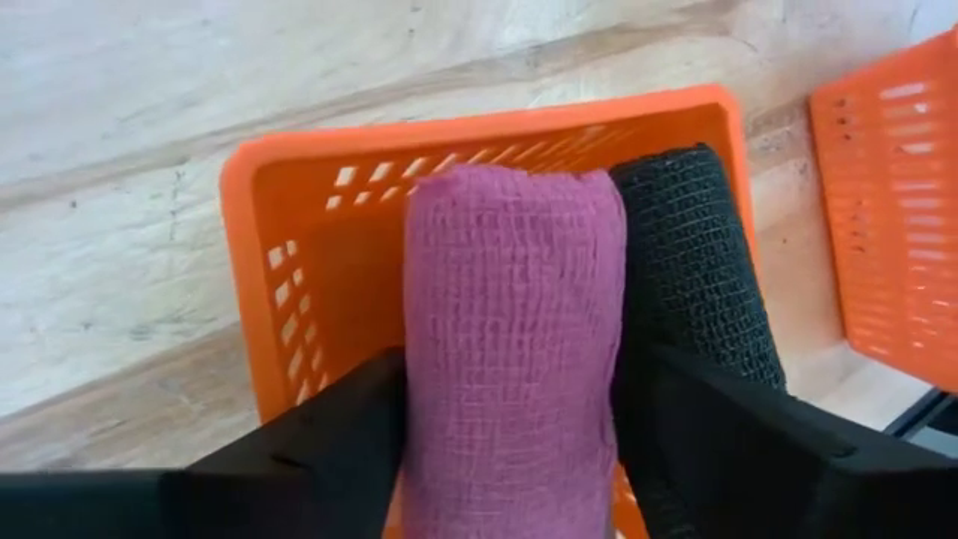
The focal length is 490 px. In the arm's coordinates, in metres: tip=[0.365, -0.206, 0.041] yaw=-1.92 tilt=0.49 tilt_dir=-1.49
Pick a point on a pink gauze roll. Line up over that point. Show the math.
Pink gauze roll: at (509, 345)
Spot straight below the gripper: (527, 359)
Error right in the image: about -0.015 m
Error up in the image: about 0.010 m
Image right, in the arm's axes = (cos(yaw), sin(yaw)) = (cos(-1.92), sin(-1.92)) = (-0.342, -0.940)
Image up, in the arm's axes = (-sin(yaw), cos(yaw)) = (0.940, -0.342)
Move = error right * image right + error up * image up = -0.015 * (-0.342, -0.940) + 0.010 * (0.940, -0.342) = (0.015, 0.011) m
Target = tip + move = (0.365, -0.206) + (0.015, 0.011) = (0.380, -0.195) m
Length of the move = sqrt(0.015^2 + 0.011^2) = 0.019 m
Lined up to begin with (within 0.02 m)? 0.019 < 0.02, so yes
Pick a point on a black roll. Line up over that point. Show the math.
Black roll: at (692, 270)
Spot straight below the gripper: (527, 359)
Error right in the image: about 0.032 m
Error up in the image: about 0.020 m
Image right, in the arm's axes = (cos(yaw), sin(yaw)) = (cos(-1.92), sin(-1.92)) = (-0.342, -0.940)
Image up, in the arm's axes = (-sin(yaw), cos(yaw)) = (0.940, -0.342)
Move = error right * image right + error up * image up = 0.032 * (-0.342, -0.940) + 0.020 * (0.940, -0.342) = (0.008, -0.037) m
Target = tip + move = (0.365, -0.206) + (0.008, -0.037) = (0.373, -0.243) m
Length of the move = sqrt(0.008^2 + (-0.037)^2) = 0.038 m
Lined up to begin with (within 0.02 m)? 0.038 >= 0.02, so no
